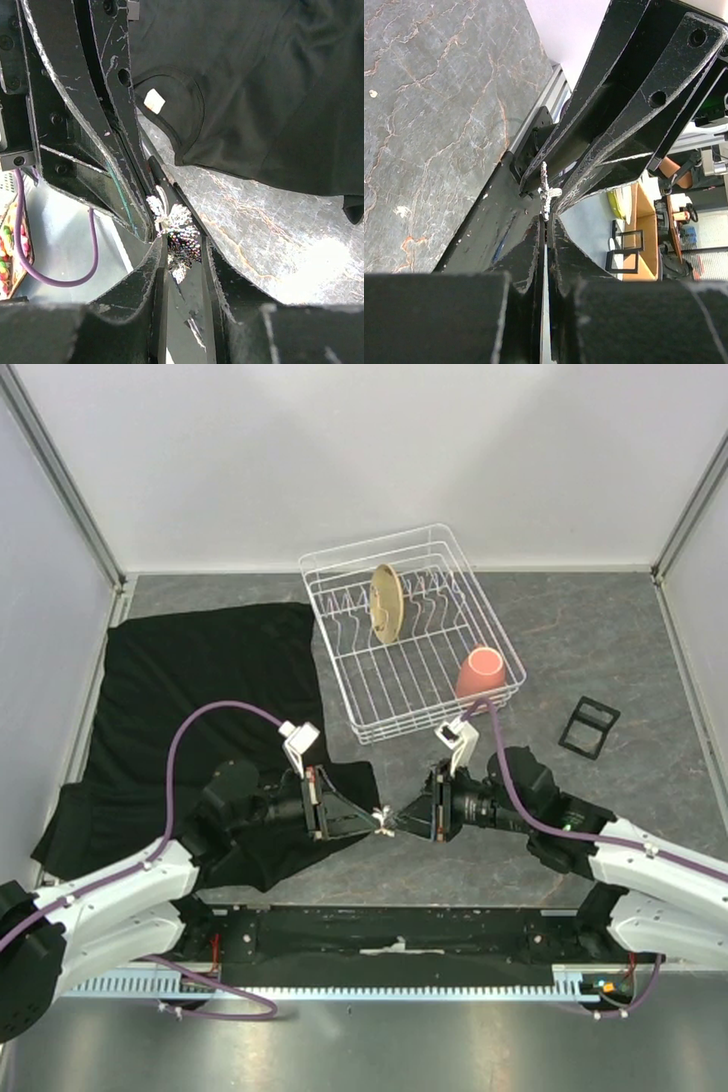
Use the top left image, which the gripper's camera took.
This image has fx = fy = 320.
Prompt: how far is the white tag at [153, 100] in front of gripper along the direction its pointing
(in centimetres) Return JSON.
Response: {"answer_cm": 31.8}

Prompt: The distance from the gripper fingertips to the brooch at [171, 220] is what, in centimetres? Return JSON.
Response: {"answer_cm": 1.4}

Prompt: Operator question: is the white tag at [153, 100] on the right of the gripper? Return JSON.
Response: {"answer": false}

